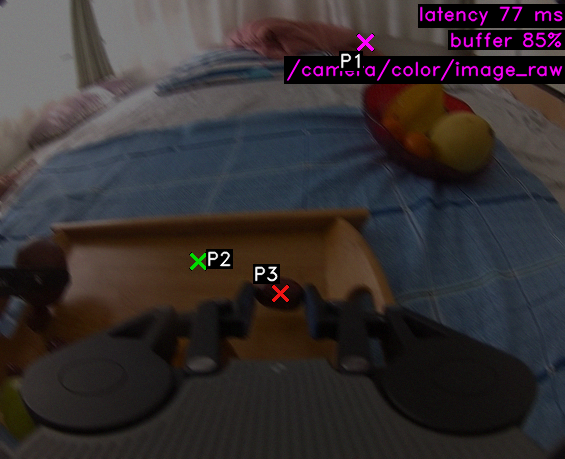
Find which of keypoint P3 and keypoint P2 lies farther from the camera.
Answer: keypoint P2
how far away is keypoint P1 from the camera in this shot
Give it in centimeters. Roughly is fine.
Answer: 114
